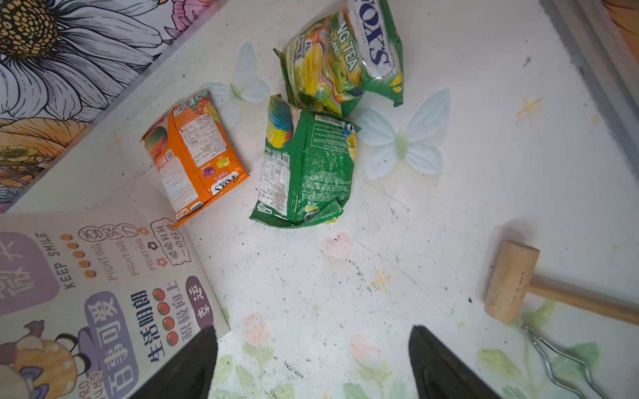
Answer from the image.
Mirror the photo across its vertical centre line. From the orange snack packet at (187, 146), which way is the wooden mallet now, left or right?
Answer: Left.
If the photo were rotated 180 degrees, which side of the orange snack packet at (187, 146) would the green packet at (311, 142) be on, right or left?
Answer: Left.
If the image is covered over from the bottom upward, is the wooden mallet hidden before the green packet at (311, 142)?
Answer: Yes.
Is it wrong to say that the wooden mallet sits left of the green packet at (311, 142) from the camera's point of view?
Answer: Yes.
